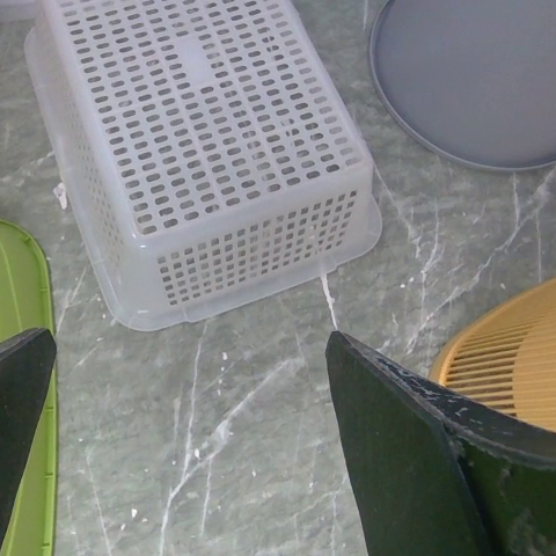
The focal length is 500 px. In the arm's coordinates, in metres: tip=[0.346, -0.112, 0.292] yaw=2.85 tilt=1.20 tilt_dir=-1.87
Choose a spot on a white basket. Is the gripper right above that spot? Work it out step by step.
White basket: at (214, 159)
Where the gripper would land: (194, 407)
Error right in the image ≈ 0.013 m
Error up in the image ≈ 0.171 m
Image right, in the arm's axes = (cos(yaw), sin(yaw)) = (cos(2.85), sin(2.85)) = (-0.958, 0.287)
Image up, in the arm's axes = (-sin(yaw), cos(yaw)) = (-0.287, -0.958)
Move = error right * image right + error up * image up = 0.013 * (-0.958, 0.287) + 0.171 * (-0.287, -0.958) = (-0.062, -0.160) m
Goal = tip + move = (0.346, -0.112) + (-0.062, -0.160) = (0.284, -0.272) m
Length of the move = sqrt((-0.062)^2 + (-0.160)^2) = 0.172 m
Lined up (within 0.02 m)? 0.172 >= 0.02, so no
